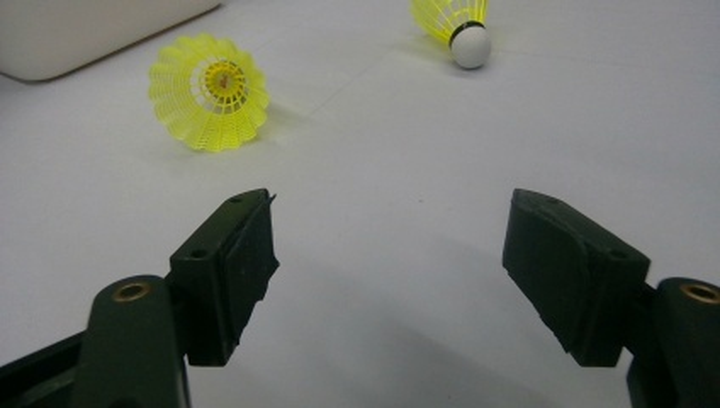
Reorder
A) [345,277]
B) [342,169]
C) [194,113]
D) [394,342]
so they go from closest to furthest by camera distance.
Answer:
1. [394,342]
2. [345,277]
3. [342,169]
4. [194,113]

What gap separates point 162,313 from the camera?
2.38 inches

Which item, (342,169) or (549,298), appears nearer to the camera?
(549,298)

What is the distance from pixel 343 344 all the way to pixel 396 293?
2.7cm

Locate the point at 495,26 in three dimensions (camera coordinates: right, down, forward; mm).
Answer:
(115, -150, 310)

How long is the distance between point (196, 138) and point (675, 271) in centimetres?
23.6

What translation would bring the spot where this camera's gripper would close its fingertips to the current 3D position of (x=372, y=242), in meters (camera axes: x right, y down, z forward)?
(-0.003, 0.010, 0.046)

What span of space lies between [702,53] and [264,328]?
317mm

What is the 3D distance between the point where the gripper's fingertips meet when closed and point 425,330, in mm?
43

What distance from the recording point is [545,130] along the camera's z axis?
0.20 metres

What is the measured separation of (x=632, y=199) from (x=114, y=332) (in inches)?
7.44

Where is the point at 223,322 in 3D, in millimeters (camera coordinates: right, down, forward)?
(-26, 23, 71)

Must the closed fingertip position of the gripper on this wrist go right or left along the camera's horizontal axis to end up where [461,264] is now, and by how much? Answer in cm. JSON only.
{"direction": "right", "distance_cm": 3.1}

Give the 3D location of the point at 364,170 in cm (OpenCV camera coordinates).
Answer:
(0.3, -1.7, 19.4)

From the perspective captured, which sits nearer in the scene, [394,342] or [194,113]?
[394,342]

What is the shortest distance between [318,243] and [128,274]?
84 millimetres

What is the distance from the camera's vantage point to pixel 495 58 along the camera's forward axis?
268mm

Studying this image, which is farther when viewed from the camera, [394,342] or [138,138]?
[138,138]

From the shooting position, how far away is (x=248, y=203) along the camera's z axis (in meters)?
0.09

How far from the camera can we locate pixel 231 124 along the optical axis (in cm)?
23.0

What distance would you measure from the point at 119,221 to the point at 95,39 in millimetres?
258

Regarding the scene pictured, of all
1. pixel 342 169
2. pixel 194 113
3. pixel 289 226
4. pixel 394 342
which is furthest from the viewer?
pixel 194 113

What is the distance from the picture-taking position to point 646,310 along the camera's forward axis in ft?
0.22

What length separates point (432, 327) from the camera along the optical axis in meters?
0.13

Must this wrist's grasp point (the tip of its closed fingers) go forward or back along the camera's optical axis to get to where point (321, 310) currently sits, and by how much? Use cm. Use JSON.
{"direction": "forward", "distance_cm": 2.6}

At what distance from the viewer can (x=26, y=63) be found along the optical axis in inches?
12.40

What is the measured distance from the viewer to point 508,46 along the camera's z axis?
0.28m
